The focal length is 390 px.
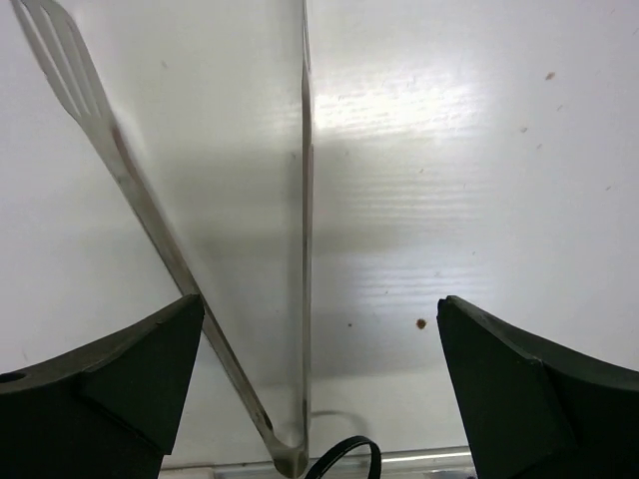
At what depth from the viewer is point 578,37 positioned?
0.187 metres

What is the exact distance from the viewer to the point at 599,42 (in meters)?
0.187

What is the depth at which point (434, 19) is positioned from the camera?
184 millimetres

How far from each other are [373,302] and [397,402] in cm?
6.7

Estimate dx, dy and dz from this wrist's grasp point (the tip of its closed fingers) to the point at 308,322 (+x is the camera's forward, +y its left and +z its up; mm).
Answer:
(72, 8, -23)

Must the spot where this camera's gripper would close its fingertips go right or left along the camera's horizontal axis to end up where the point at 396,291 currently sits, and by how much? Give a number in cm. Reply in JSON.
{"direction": "right", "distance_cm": 4.2}

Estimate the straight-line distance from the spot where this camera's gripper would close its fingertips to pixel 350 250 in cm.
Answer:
6.7

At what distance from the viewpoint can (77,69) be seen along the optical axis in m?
0.187

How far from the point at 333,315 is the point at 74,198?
15.1cm

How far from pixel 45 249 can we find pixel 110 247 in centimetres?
3.5

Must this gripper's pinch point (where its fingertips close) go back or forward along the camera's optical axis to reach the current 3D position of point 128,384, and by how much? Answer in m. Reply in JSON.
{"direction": "back", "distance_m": 0.057}

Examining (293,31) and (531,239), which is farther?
(531,239)

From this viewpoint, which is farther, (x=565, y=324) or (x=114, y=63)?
(x=565, y=324)

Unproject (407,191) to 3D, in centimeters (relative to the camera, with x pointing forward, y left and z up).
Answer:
(20.4, -4.2, 2.8)

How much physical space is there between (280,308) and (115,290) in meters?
0.091

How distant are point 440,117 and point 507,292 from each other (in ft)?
0.339

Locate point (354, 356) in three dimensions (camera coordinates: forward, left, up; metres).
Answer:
(0.227, -0.016, -0.065)

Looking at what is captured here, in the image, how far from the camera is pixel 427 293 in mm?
218

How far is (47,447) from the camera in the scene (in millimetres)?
65

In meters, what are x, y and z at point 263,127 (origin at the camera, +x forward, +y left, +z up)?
(0.195, 0.032, 0.058)

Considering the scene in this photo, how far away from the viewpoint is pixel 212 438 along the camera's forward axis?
240mm

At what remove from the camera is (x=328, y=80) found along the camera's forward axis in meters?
0.190

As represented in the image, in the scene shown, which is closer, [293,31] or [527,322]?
[293,31]

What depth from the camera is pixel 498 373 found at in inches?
3.89
